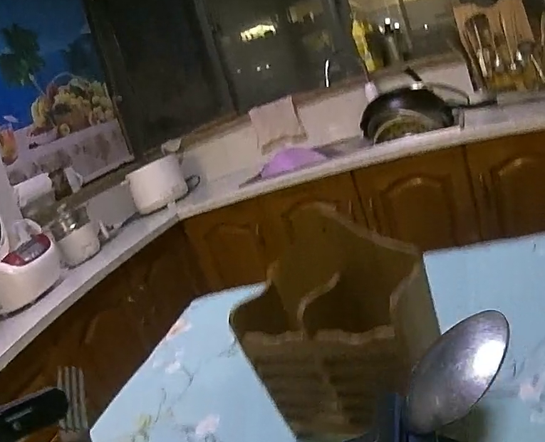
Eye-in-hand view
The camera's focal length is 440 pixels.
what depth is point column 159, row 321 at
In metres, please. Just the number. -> 1.47
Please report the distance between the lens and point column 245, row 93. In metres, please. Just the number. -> 2.16
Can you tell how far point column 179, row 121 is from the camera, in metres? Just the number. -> 2.34
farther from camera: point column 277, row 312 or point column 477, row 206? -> point column 477, row 206
